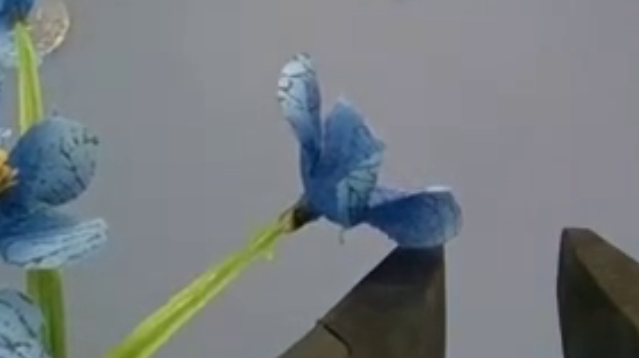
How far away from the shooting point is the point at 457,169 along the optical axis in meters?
0.42

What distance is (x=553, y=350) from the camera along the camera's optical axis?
37.2 cm

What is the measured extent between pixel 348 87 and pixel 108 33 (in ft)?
0.51

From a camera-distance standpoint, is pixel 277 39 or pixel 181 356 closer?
pixel 181 356

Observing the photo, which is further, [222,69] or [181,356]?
[222,69]

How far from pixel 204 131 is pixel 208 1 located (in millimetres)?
96

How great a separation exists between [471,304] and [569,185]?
91 mm

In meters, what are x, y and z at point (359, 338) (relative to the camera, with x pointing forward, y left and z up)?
(0.071, -0.004, -0.015)

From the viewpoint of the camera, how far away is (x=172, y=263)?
16.27 inches

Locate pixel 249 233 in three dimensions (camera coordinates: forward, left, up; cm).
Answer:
(41.6, 3.6, -2.9)

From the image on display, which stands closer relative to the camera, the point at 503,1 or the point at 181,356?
the point at 181,356

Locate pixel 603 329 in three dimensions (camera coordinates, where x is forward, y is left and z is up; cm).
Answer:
(8.1, -3.2, -1.7)

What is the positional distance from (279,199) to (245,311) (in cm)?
6.5

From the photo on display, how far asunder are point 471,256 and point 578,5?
0.624 feet

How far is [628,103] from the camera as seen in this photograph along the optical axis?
42.8 centimetres

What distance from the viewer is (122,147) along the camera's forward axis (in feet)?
1.47

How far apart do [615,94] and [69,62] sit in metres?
0.34

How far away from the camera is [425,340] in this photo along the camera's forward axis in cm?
7.6

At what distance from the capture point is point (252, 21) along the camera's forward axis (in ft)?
1.57

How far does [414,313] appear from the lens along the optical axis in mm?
75

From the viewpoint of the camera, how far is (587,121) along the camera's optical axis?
42.5 centimetres
